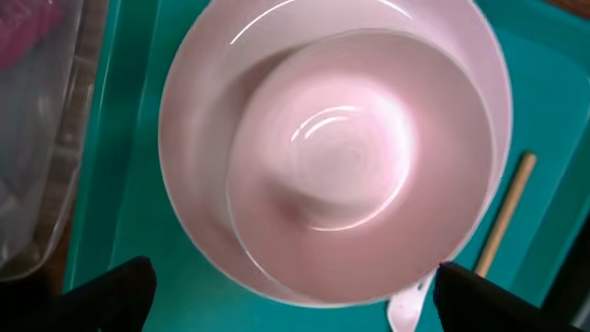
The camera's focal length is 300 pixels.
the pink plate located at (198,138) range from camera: 15.3 cm.
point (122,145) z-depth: 14.9 cm.
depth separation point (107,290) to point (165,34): 7.2 cm.
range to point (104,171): 14.5 cm.
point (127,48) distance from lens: 13.5 cm.
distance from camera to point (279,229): 16.0 cm.
